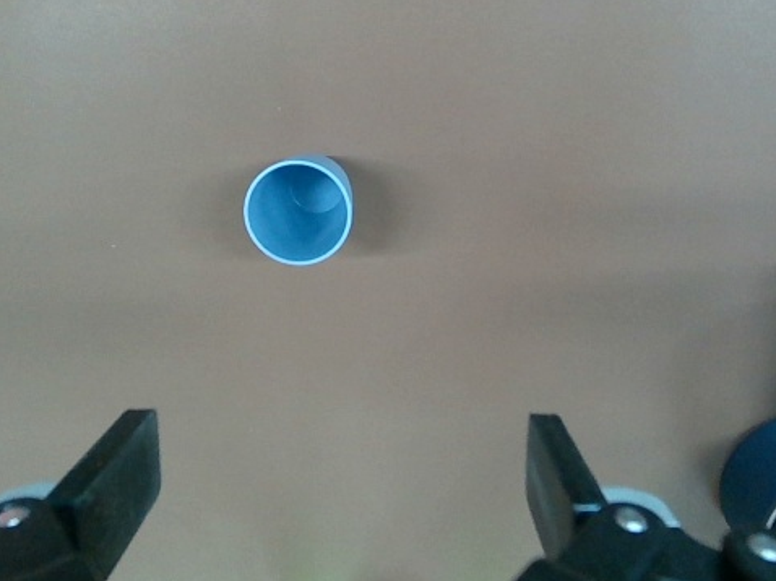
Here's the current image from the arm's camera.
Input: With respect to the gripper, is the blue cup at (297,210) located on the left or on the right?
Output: Hmm, left.
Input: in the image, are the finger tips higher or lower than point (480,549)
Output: The finger tips are higher in the image.
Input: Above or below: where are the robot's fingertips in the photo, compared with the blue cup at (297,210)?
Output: In the photo, the robot's fingertips are below the blue cup at (297,210).
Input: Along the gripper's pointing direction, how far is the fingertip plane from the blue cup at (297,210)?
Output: 381 mm from the fingertips.
